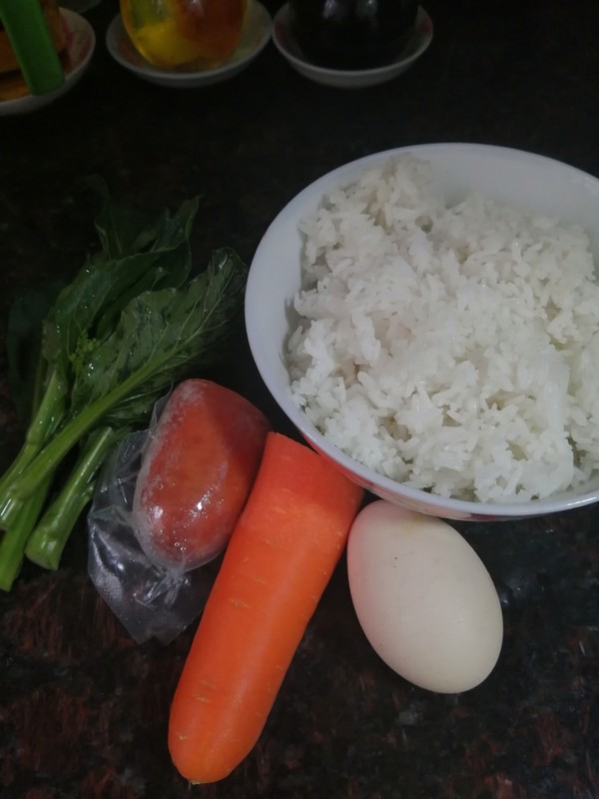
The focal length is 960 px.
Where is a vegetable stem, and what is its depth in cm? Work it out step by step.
Pixel: (70, 501)
Opposite edges: (37, 563), (111, 427)
Size in the image = √((111 − 37)² + (563 − 427)²) = 155 px
Actual size ≈ 4.8 cm
Distance from the camera = focal length × actual size ÷ size in the image = 960 × 4.8 ÷ 155 = 29.7 cm
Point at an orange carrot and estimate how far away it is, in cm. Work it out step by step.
Pixel: (259, 606)
Opposite edges: (193, 780), (318, 456)
Size in the image = √((318 − 193)² + (780 − 456)²) = 347 px
Actual size ≈ 10.2 cm
Distance from the camera = focal length × actual size ÷ size in the image = 960 × 10.2 ÷ 347 = 28.2 cm
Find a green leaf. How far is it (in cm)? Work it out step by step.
Pixel: (161, 341)
Opposite edges: (73, 412), (245, 267)
Size in the image = √((245 − 73)² + (412 − 267)²) = 225 px
Actual size ≈ 7.2 cm
Distance from the camera = focal length × actual size ÷ size in the image = 960 × 7.2 ÷ 225 = 30.7 cm
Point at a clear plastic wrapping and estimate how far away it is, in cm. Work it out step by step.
Pixel: (128, 560)
Opposite edges: (106, 462), (166, 642)
Size in the image = √((166 − 106)² + (642 − 462)²) = 190 px
Actual size ≈ 5.8 cm
Distance from the camera = focal length × actual size ÷ size in the image = 960 × 5.8 ÷ 190 = 29.3 cm
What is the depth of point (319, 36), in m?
0.390
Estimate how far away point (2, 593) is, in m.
0.292
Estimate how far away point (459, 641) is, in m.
0.260
